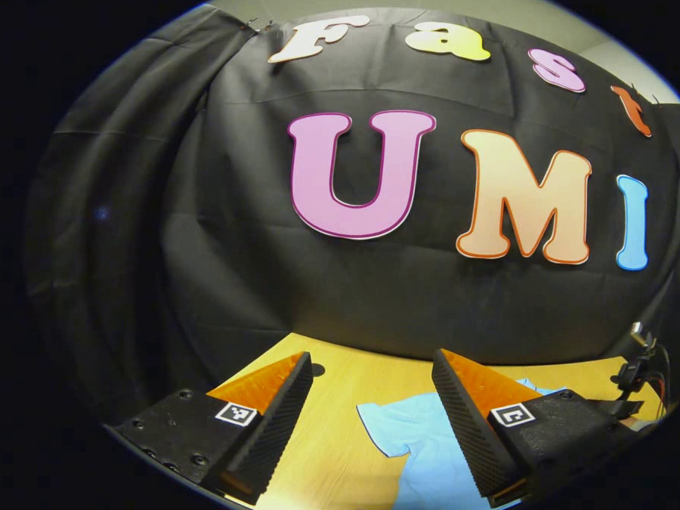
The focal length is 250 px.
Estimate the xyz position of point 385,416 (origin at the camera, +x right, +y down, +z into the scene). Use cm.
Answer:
(6.4, 31.2, 31.8)

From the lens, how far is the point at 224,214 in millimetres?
568

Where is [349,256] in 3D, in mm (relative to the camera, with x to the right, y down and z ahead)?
(19, 4, 493)

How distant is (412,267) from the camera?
1.504ft

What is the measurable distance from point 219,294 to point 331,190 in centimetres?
42.9

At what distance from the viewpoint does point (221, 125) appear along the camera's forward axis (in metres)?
0.53

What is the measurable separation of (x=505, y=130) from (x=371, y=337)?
614mm

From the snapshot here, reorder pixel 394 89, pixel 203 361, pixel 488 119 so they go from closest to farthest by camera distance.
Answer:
pixel 488 119
pixel 394 89
pixel 203 361

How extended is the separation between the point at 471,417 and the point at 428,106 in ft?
1.84

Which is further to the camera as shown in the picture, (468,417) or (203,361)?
(203,361)

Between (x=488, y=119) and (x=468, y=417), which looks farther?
(x=488, y=119)

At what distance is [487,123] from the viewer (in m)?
0.36

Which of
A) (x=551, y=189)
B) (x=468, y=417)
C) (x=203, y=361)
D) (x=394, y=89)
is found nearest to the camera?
(x=468, y=417)

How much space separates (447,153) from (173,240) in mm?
738

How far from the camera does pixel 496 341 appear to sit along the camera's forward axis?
437 mm

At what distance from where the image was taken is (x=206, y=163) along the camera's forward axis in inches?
21.80

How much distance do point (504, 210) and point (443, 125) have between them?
23.1 centimetres

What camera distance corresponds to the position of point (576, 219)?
1.026 ft

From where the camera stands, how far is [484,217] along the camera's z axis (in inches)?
15.28

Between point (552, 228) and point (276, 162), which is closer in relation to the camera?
point (552, 228)

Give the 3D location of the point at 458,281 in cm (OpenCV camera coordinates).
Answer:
(23.3, 6.1, 43.5)

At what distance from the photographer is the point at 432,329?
0.48m

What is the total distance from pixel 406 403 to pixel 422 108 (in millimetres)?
668
